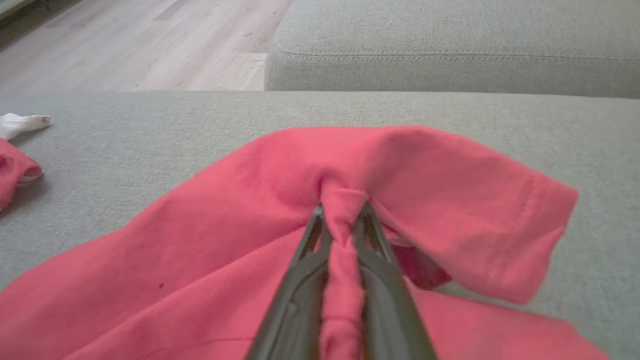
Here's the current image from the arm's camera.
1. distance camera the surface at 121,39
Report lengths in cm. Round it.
Approx. 145 cm
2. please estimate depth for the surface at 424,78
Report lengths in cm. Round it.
Approx. 39 cm
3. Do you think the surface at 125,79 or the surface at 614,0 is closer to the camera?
The surface at 614,0
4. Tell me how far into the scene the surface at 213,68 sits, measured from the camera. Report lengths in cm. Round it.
Approx. 115 cm
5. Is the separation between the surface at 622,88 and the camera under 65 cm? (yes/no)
Yes
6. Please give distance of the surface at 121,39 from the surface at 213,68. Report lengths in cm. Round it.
Approx. 62 cm
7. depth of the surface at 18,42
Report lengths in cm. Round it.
Approx. 165 cm
